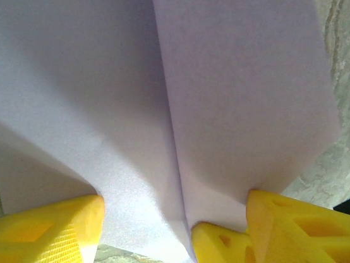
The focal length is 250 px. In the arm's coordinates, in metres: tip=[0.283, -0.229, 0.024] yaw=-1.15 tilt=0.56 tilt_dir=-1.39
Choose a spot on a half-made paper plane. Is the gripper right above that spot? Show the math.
Half-made paper plane: at (153, 86)
Where the gripper would land: (157, 185)
Gap right in the image ≈ 0.000 m
Gap up in the image ≈ 0.045 m
Image right, in the arm's axes = (cos(yaw), sin(yaw)) = (cos(-1.15), sin(-1.15)) = (0.408, -0.913)
Image up, in the arm's axes = (-sin(yaw), cos(yaw)) = (0.913, 0.408)
Move = gap right · image right + gap up · image up = 0.000 · (0.408, -0.913) + 0.045 · (0.913, 0.408) = (0.041, 0.018) m
Target = tip + move = (0.283, -0.229) + (0.041, 0.018) = (0.324, -0.211) m
Length of the move = √(0.041² + 0.018²) = 0.045 m
Lined up (within 0.02 m)? 0.045 ≥ 0.02, so no
